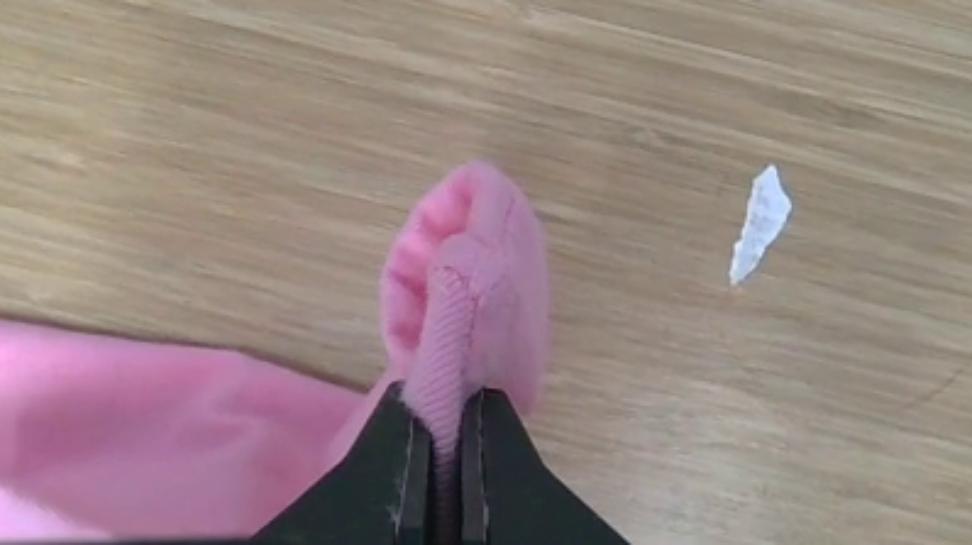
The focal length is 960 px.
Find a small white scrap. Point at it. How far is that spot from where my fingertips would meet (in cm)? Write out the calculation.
Where the fingertips would meet: at (449, 415), depth ≈ 14.9 cm
Small white scrap: at (770, 204), depth ≈ 23.0 cm
Forward = object depth - fingertip depth = 23.0 - 14.9 = 8.1 cm
Right of the fingertips ≈ 7.6 cm
Down from the fingertips ≈ -4.1 cm
Distance = √(forward² + right² + down²) = √(8.1² + 7.6² + (-4.1)²) = 11.8 cm
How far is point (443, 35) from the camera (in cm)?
23.2
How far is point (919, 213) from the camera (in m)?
0.228
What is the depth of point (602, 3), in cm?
22.9
